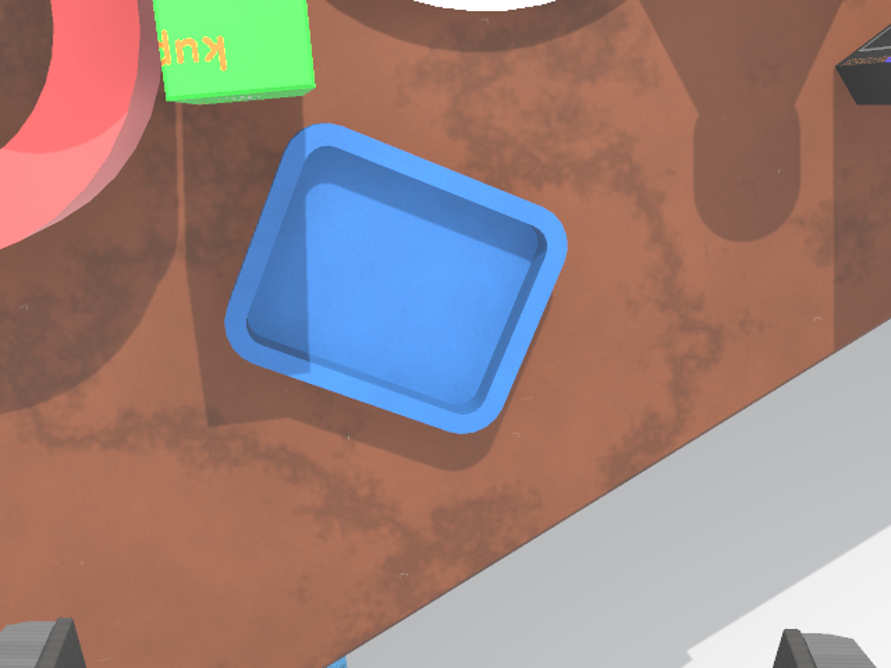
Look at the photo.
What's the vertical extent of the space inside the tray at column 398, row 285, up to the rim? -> Around 1.1 centimetres
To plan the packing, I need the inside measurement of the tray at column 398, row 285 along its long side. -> Around 7.4 centimetres
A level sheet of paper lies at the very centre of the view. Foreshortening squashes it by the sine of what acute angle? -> Around 74°
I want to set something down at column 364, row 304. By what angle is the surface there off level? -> Around 0°
